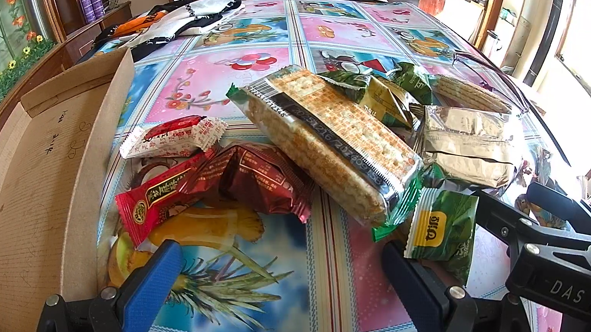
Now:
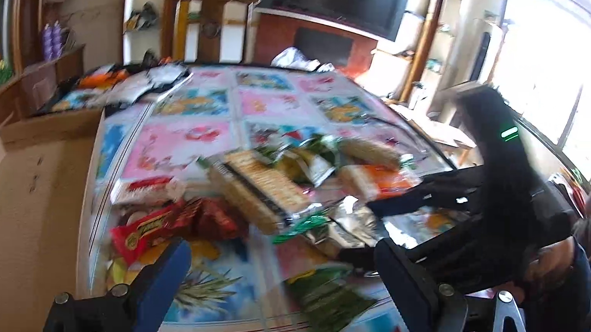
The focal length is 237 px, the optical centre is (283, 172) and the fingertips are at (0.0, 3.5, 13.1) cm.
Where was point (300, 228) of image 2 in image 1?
[406, 208]
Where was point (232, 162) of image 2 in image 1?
[288, 91]
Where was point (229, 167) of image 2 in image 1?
[286, 100]
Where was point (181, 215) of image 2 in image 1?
[205, 173]
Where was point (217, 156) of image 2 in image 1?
[266, 82]
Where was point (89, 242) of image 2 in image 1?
[96, 209]
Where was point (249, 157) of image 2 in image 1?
[310, 80]
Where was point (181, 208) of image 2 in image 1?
[207, 162]
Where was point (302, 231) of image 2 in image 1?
[408, 214]
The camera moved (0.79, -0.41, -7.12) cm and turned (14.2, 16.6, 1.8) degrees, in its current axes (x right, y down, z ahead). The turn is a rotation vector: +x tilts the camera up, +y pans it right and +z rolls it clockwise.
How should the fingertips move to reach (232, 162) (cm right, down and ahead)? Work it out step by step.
Same point in image 1: (288, 91)
Lens distortion: too large to triangulate
Estimated depth ≈ 19.1 cm
Right of the camera = (x - centre x) × depth / focal length = (232 - 283) × 19.1 / 237 = -4.1 cm
Down from the camera = (y - centre y) × depth / focal length = (162 - 172) × 19.1 / 237 = -0.8 cm
Offset = (right, down, depth) - fingertips = (-4.1, -0.8, 19.1) - (0.0, 3.5, 13.1) = (-4.1, -4.3, 6.0) cm
Between the fingers? no
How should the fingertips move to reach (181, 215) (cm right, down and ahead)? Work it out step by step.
Same point in image 1: (205, 173)
Lens distortion: too large to triangulate
Estimated depth ≈ 16.3 cm
Right of the camera ≈ -7.6 cm
Down from the camera ≈ 3.2 cm
Offset = (right, down, depth) - fingertips = (-7.6, 3.2, 16.3) - (0.0, 3.5, 13.1) = (-7.6, -0.3, 3.2) cm
Between the fingers? no
